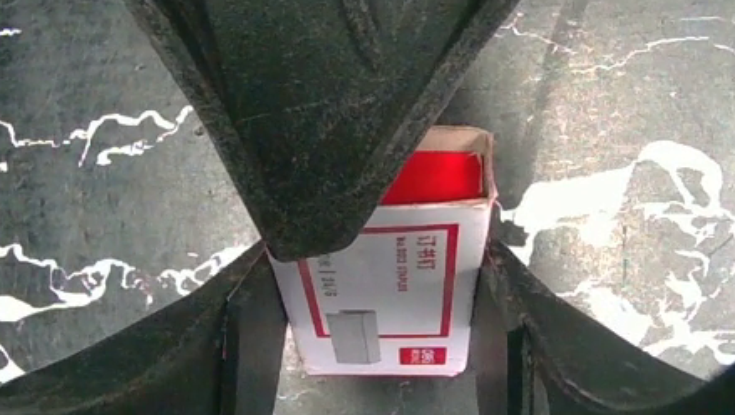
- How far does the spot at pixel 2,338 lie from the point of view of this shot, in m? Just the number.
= 0.195
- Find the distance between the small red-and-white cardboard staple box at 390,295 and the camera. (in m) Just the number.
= 0.136
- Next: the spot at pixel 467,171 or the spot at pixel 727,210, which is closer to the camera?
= spot at pixel 467,171
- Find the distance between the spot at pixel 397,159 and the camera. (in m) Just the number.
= 0.100
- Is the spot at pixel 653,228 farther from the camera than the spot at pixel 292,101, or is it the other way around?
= spot at pixel 653,228
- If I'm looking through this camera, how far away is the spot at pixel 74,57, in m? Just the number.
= 0.182
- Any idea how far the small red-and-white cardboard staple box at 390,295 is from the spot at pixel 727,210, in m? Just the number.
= 0.086
